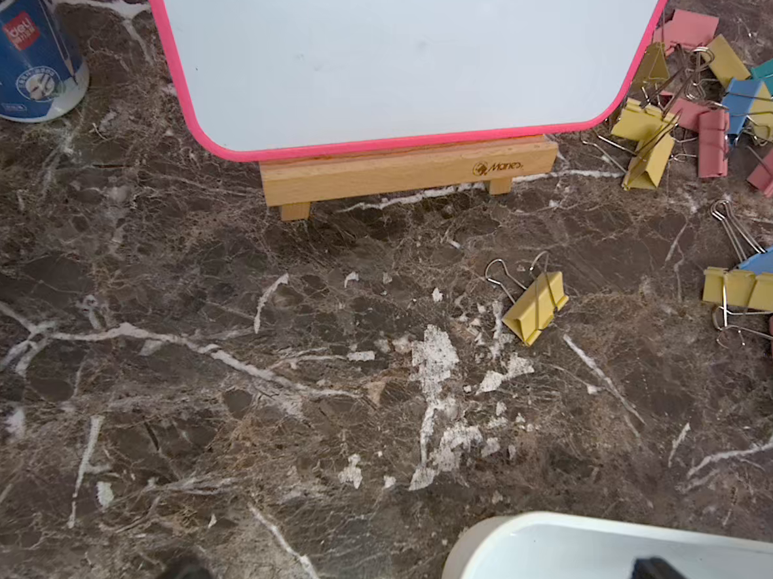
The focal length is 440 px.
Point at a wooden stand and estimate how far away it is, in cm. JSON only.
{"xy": [301, 180], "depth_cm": 24.8}
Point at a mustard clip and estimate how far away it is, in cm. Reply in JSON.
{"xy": [532, 311], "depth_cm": 31.0}
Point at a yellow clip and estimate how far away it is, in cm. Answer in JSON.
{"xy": [729, 69], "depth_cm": 41.2}
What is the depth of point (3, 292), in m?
0.253
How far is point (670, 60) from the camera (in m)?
0.423
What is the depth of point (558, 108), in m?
0.290
